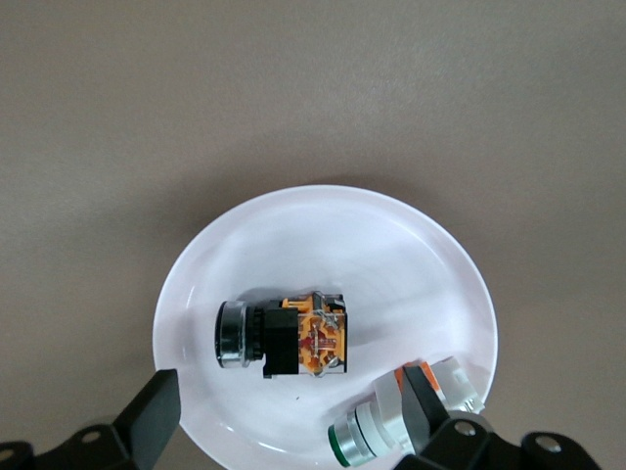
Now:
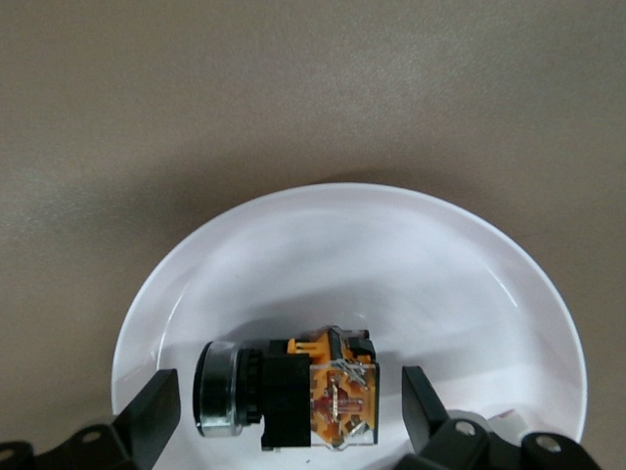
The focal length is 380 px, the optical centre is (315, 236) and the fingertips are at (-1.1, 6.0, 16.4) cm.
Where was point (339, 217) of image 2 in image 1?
[321, 210]
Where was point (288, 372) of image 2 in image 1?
[282, 320]
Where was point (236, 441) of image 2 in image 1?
[245, 371]
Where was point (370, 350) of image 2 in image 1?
[342, 305]
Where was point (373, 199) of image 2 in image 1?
[346, 197]
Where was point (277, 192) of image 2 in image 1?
[274, 191]
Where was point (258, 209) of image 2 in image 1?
[261, 203]
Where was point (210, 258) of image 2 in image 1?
[226, 239]
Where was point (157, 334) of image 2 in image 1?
[184, 298]
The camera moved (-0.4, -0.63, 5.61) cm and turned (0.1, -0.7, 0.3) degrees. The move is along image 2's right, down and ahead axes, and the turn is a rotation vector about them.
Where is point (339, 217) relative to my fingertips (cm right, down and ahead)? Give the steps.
Same point in image 1: (321, 210)
Lens distortion: small, but there's too little parallax to triangulate reliably
Depth by eye: about 14.8 cm
Right of the camera = (x - centre x) * depth / focal length = (339 - 315) * 14.8 / 380 = 0.9 cm
Down from the camera = (y - centre y) * depth / focal length = (217 - 236) * 14.8 / 380 = -0.7 cm
Offset = (right, down, depth) - fingertips = (0.9, -0.7, 14.8) - (-1.1, 6.0, 16.4) = (2.0, -6.7, -1.6) cm
If I closed now, would that point be between the fingertips? no
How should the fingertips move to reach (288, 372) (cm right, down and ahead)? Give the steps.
Same point in image 1: (282, 320)
Lens distortion: small
Without the rotation = (282, 320) rotated by (-0.1, 0.7, -0.3) degrees = (287, 321)
Shift in y = 321 - 372 = -51 px
Pixels from centre = 321 - 236 = 85 px
Depth = (focal length * move down - pixels from centre * move ahead) / shift = (380 * (-0.63) - 85 * 5.61) / (-51) = (-239.4 - 476.85) / (-51) = -716.25 / (-51) = 14.0 cm
Right of the camera = (x - centre x) * depth / focal length = (288 - 315) * 14.0 / 380 = -1.0 cm
Down from the camera = (y - centre y) * depth / focal length = (372 - 236) * 14.0 / 380 = 5.0 cm
Offset = (right, down, depth) - fingertips = (-1.0, 5.0, 14.0) - (-1.1, 6.0, 16.4) = (0.1, -1.0, -2.4) cm
If I closed now, would that point be between the fingertips? maybe
